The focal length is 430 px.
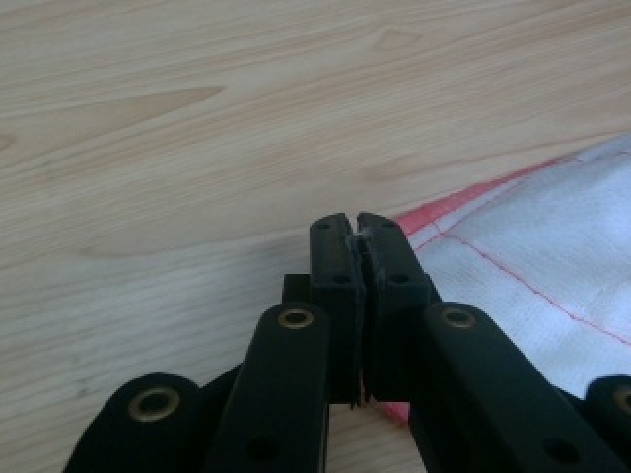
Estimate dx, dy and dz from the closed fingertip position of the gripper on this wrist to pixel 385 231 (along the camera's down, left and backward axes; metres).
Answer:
(-0.008, -0.006, 0.018)

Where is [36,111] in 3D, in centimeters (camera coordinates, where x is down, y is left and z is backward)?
(-4.4, 9.8, -14.7)

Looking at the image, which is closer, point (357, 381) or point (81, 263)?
point (357, 381)

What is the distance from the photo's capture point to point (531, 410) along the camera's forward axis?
0.174 ft

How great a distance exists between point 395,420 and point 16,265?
115 mm

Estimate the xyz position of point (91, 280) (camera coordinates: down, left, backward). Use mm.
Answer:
(13, 64, -121)

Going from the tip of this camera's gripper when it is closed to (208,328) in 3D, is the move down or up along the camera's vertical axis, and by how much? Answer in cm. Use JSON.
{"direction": "down", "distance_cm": 1.9}

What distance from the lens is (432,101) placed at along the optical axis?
0.158 meters

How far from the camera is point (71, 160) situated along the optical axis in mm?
139

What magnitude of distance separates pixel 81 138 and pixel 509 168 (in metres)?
0.146

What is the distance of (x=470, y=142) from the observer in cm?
15.0

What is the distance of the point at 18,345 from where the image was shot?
112 millimetres

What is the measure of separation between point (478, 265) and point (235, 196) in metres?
0.075

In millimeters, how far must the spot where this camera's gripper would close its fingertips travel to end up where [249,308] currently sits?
32

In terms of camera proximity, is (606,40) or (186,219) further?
(606,40)

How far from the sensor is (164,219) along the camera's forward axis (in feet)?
0.429

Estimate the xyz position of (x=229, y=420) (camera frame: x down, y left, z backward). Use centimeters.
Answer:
(2.3, 1.1, -5.2)

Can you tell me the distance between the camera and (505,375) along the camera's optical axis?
59 mm

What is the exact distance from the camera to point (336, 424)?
0.352ft

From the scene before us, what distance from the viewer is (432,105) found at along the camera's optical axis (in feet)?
0.515

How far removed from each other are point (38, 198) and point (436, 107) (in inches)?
5.45

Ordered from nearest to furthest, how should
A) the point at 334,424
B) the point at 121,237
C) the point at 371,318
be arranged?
the point at 371,318, the point at 334,424, the point at 121,237

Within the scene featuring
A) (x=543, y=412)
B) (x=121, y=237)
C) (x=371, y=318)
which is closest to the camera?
(x=543, y=412)

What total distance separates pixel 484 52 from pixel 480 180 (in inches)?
2.49

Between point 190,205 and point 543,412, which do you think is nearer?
point 543,412

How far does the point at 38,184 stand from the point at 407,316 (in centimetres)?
12.4

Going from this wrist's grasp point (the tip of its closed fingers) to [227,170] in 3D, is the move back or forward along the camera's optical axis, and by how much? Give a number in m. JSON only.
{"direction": "forward", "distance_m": 0.027}
